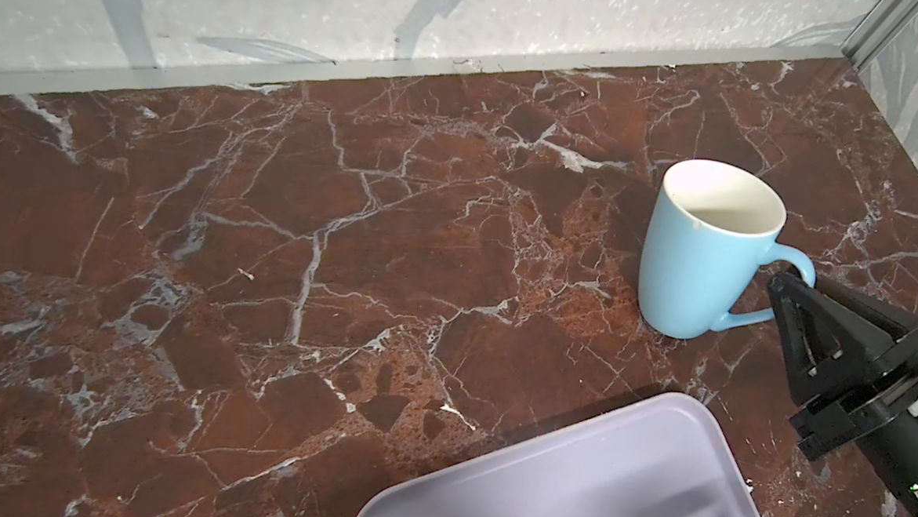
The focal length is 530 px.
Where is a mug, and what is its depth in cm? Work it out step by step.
Location: (702, 253)
Edge pixels: (640, 260), (782, 227)
Size in pixels = sqrt((782 - 640)^2 + (260 - 227)^2) = 146 px
Real size: about 9.4 cm
Distance = focal length * real size / size in pixels = 530 * 9.4 / 146 = 34.1 cm
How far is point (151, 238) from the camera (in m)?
0.35
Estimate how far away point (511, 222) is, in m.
0.43
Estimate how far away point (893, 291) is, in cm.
52.9
